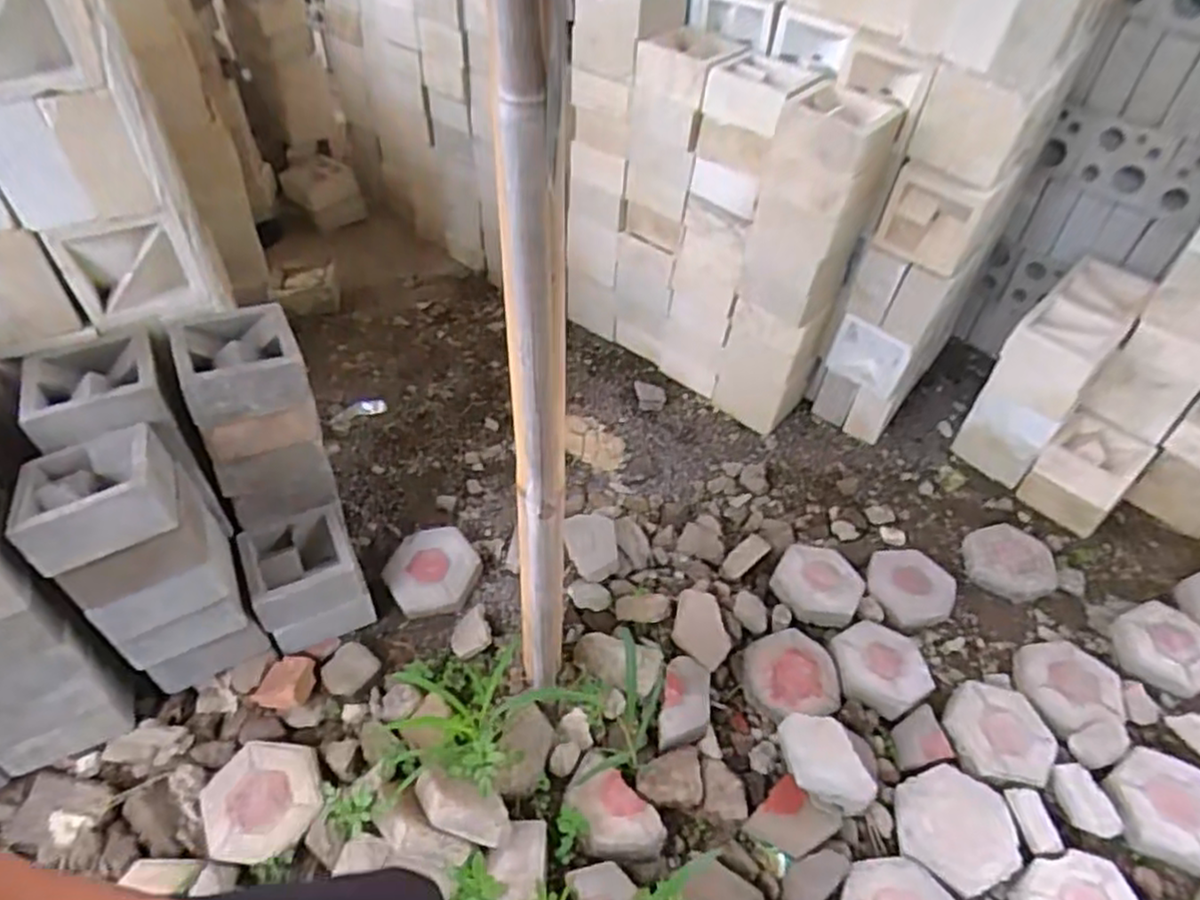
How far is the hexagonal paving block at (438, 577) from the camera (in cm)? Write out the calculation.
Edges: (381, 572), (481, 572)
True size ~ 23.0 cm
Apparent size = 481 - 381 = 100 px
Focal length ~ 710 px
Distance = focal length * true size / apparent size = 710 * 23.0 / 100 = 163.3 cm
